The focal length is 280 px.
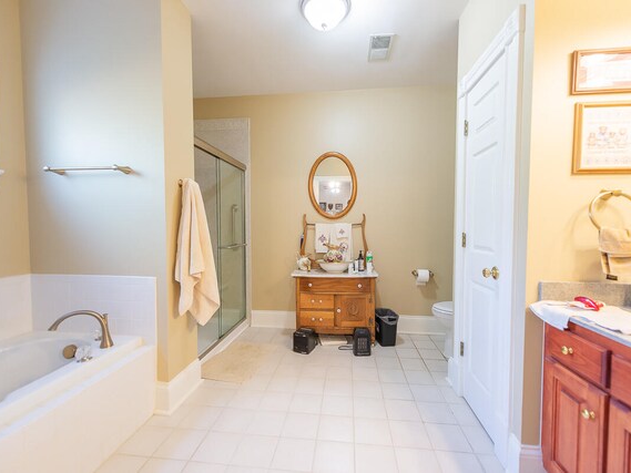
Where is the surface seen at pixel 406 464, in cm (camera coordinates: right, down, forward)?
(44, 112, 135)

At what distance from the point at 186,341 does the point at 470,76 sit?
102 inches

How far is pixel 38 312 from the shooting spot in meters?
1.85

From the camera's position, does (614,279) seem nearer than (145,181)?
Yes

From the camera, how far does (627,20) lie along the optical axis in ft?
3.76

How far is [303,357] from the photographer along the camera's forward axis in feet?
8.22

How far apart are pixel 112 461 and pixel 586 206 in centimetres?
251

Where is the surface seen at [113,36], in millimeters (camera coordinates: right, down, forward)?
(-1253, -1245, 1696)

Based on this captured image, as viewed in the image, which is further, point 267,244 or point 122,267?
point 267,244

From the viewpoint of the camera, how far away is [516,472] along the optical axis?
125cm

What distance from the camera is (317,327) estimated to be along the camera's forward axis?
2740 mm

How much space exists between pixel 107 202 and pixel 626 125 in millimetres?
2690

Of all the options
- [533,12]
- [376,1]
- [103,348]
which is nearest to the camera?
[533,12]

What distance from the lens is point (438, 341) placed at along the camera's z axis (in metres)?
2.85

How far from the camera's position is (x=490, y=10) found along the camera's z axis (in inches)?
60.1

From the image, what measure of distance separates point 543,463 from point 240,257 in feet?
9.30

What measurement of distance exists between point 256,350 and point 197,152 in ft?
6.36

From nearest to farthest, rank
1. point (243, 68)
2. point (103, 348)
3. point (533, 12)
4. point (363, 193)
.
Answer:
point (533, 12) → point (103, 348) → point (243, 68) → point (363, 193)

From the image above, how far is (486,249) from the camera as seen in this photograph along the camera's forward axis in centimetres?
158

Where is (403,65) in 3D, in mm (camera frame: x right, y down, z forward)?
(822, -1604, 2597)

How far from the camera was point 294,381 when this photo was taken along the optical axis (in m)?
2.09

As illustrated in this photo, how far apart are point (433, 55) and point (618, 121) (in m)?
1.72

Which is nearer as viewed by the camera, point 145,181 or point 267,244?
point 145,181
